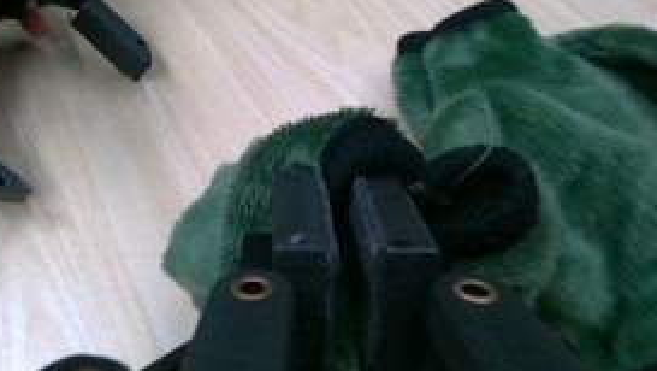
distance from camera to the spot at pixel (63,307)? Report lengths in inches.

7.4 in

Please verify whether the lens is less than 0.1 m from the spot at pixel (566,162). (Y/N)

N

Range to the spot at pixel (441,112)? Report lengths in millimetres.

190 mm

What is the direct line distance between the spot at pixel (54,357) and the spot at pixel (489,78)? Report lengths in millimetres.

188 mm

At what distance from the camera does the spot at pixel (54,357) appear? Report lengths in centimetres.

17.7 cm

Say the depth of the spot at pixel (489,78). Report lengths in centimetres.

20.2 cm

